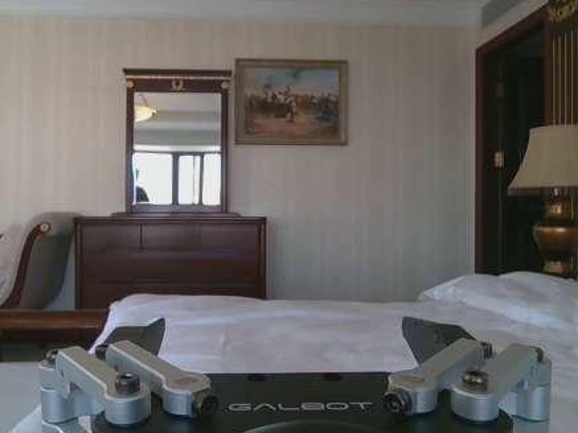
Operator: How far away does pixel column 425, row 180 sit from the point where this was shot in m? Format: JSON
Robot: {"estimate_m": 3.86}
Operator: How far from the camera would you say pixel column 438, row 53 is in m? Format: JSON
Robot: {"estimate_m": 3.87}
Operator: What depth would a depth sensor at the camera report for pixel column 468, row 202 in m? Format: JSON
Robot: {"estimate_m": 3.90}
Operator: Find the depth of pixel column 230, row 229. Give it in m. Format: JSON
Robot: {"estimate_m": 3.19}
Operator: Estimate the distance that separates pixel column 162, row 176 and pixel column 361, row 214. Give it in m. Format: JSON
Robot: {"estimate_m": 1.44}
